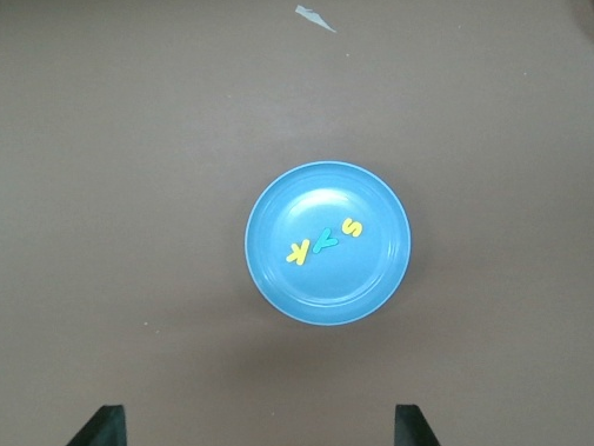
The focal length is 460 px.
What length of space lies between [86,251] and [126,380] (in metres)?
0.174

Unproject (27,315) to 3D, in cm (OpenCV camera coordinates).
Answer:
(-34.5, 11.9, 57.1)

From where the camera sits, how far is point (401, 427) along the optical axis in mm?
138

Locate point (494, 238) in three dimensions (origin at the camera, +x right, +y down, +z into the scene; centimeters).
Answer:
(24.6, 1.9, 57.0)

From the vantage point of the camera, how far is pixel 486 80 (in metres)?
0.559

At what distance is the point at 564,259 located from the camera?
572 mm

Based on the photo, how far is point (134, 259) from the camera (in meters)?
0.568

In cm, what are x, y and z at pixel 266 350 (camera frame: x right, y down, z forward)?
(-3.9, 16.2, 57.5)

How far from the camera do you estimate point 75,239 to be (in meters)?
0.566

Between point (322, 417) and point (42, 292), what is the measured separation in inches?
15.47

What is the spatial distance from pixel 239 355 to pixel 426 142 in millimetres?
354

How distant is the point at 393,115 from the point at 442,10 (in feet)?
0.447

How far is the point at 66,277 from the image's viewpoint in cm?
56.8

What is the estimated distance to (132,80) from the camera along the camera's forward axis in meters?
0.555

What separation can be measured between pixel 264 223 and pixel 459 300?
265mm

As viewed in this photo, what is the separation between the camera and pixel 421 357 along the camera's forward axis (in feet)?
1.893

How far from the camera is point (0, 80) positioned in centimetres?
55.4

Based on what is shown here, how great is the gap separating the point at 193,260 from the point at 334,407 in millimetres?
262
